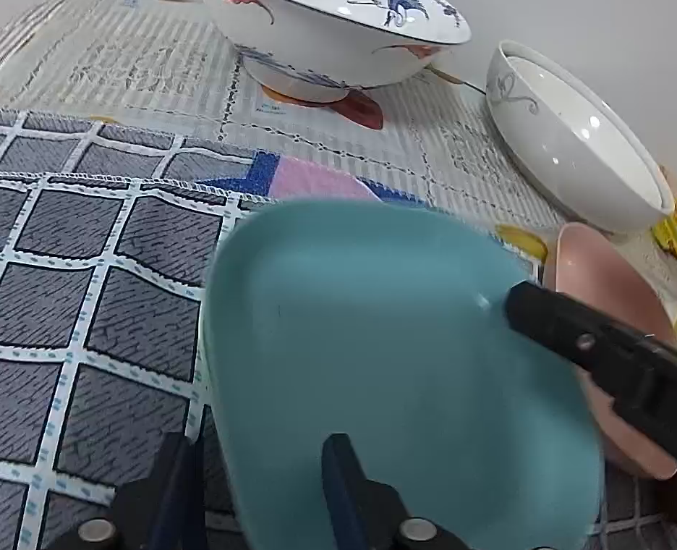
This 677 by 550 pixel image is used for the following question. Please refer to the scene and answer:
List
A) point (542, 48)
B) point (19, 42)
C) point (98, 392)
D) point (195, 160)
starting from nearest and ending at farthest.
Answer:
1. point (98, 392)
2. point (195, 160)
3. point (19, 42)
4. point (542, 48)

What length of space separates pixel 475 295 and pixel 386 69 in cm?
13.1

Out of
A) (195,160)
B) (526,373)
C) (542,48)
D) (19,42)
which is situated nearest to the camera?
(526,373)

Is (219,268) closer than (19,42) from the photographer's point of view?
Yes

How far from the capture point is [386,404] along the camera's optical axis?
0.151 meters

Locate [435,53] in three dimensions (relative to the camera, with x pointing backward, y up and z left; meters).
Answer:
(-0.229, 0.126, -0.060)

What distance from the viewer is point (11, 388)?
0.342 ft

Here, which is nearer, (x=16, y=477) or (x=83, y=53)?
(x=16, y=477)

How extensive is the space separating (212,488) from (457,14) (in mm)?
312

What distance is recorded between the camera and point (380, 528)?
0.076 m

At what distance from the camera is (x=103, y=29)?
25.1cm

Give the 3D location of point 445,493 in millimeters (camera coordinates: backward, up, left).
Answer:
(-138, -74, -40)

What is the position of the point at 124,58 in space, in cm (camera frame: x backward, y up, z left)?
(-23.6, 14.4, 12.7)

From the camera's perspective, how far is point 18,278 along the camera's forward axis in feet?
0.421

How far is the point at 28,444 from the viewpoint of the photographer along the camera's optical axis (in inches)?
3.73

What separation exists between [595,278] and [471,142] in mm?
134

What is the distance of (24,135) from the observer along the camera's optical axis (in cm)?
17.2

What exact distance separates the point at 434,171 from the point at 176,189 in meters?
0.163

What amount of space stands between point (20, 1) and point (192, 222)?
335 millimetres

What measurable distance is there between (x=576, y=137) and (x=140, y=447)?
0.959 ft

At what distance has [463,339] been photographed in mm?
177

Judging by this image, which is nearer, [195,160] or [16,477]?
[16,477]

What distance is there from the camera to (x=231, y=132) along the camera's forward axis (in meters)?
0.221
